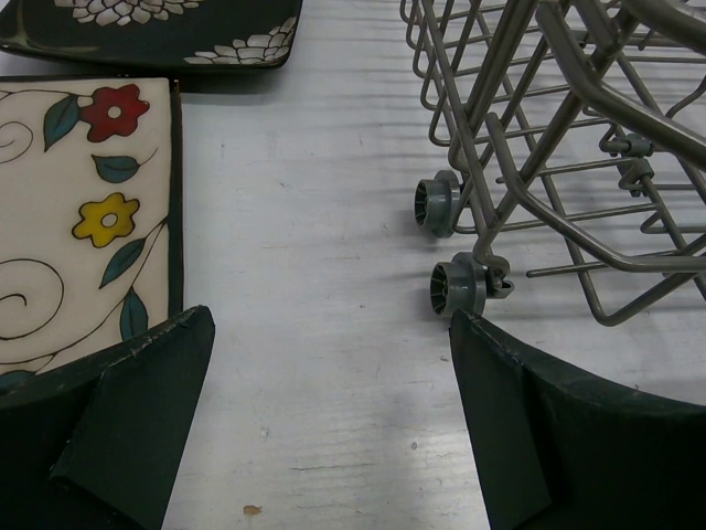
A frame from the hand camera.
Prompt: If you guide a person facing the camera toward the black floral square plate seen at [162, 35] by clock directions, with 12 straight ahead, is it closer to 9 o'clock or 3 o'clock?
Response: 3 o'clock

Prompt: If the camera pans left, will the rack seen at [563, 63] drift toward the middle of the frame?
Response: no

